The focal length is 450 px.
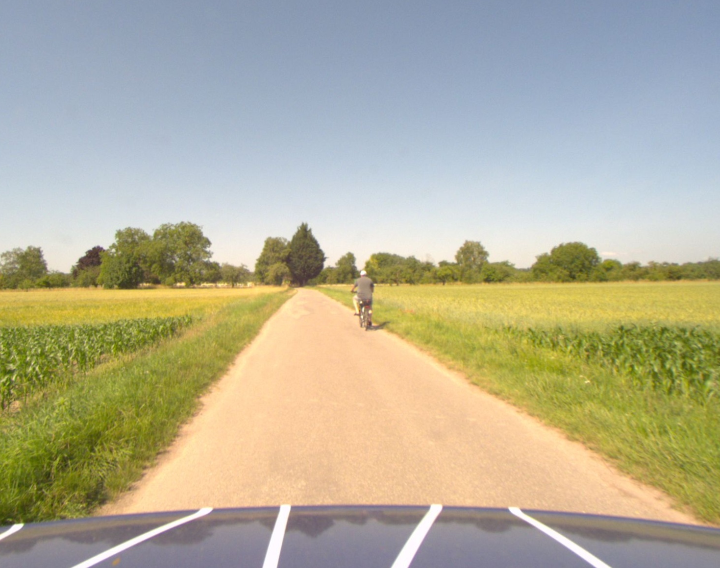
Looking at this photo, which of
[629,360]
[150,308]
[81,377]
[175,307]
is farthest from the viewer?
[175,307]

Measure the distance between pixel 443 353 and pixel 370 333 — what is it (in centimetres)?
473

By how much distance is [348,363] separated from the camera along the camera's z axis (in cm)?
872

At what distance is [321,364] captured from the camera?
853 cm

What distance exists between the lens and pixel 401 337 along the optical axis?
12.0m

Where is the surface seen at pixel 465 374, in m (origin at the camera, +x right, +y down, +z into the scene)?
(1.62, 1.47, 7.66)

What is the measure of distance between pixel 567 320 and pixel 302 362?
11.5 meters

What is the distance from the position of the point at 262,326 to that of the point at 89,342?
17.8 ft

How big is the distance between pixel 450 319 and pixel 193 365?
11.6 m

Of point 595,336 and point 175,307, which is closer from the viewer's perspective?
point 595,336

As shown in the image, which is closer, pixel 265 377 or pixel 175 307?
pixel 265 377

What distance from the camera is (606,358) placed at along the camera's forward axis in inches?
418

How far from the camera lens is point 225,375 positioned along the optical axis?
7439 millimetres

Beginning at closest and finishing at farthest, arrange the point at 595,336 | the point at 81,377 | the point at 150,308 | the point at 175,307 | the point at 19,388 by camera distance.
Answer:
the point at 19,388 < the point at 81,377 < the point at 595,336 < the point at 150,308 < the point at 175,307

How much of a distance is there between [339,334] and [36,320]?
15.7m

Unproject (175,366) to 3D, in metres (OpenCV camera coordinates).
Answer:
(-3.31, 1.47, 7.48)

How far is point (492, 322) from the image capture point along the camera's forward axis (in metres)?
17.0

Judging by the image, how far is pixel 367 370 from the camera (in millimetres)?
8116

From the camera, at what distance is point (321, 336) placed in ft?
41.2

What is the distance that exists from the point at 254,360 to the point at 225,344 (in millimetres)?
1067

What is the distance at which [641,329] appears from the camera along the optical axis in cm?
1605

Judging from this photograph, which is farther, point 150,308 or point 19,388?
point 150,308

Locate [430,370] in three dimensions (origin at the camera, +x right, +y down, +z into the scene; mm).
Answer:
(1165, 1554, 8322)
